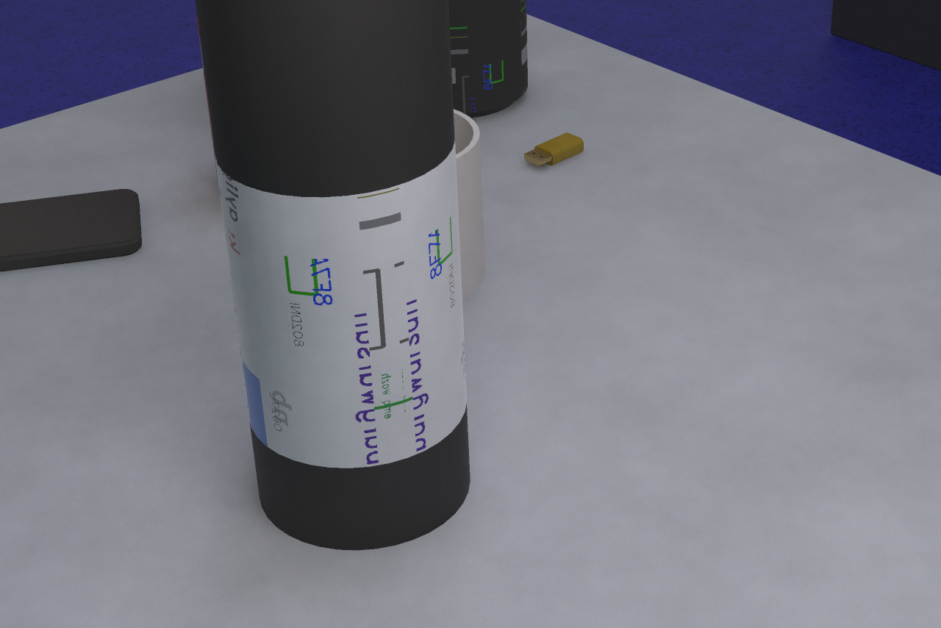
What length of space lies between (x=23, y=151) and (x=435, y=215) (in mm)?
474

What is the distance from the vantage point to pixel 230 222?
1.913 feet

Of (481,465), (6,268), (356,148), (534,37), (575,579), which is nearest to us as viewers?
(356,148)

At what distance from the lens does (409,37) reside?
53.8 centimetres

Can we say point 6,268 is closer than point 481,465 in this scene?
No

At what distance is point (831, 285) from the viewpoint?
0.797 m

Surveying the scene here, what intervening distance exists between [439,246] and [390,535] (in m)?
0.122

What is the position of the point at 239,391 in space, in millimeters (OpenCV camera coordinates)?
(-106, 35, 734)

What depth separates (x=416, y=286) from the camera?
22.97 inches

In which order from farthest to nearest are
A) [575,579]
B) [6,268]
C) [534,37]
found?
[534,37], [6,268], [575,579]

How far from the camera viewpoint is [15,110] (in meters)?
2.725

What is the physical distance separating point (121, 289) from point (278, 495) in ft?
0.746

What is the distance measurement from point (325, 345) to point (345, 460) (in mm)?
51

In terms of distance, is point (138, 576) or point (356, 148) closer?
point (356, 148)

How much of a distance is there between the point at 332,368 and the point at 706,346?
22.9 cm

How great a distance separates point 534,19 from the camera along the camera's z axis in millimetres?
1132

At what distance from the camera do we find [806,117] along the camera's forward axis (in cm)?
258.3

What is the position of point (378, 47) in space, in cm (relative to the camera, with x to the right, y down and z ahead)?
(-3.0, -8.8, 53.1)

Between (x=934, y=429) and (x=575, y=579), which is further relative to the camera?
(x=934, y=429)

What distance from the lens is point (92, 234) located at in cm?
85.6

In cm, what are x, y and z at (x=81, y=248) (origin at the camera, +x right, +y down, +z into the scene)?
(-20.4, -3.4, 84.3)

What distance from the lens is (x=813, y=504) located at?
64.7cm

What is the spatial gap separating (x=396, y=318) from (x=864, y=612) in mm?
203
